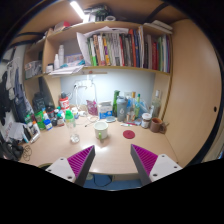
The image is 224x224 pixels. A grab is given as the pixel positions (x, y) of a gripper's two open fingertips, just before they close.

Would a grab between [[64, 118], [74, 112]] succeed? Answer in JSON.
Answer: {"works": true}

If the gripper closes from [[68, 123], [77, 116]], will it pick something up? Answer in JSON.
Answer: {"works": false, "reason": "misses"}

